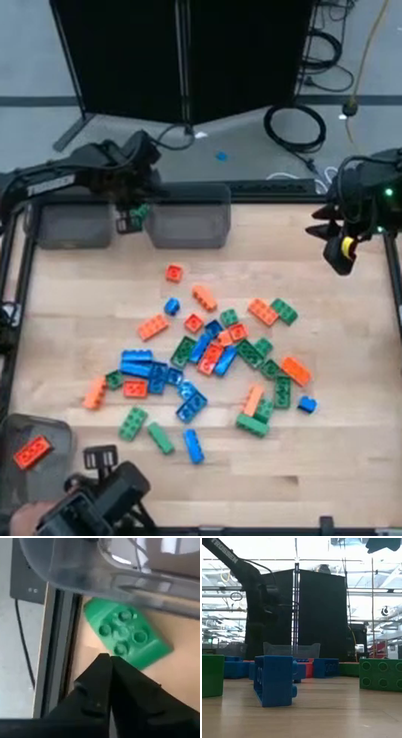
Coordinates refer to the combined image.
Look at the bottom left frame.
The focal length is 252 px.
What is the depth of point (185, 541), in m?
0.154
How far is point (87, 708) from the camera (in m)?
0.061
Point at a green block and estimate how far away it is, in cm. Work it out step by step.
Position in the image: (128, 632)
Edge pixels: (105, 647), (142, 615)
Size in the image = √((142 − 105)² + (647 − 615)²) = 49 px
Real size ≈ 3.1 cm
Depth = focal length × real size / size in the image = 252 × 3.1 / 49 = 15.9 cm
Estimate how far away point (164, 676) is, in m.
0.176
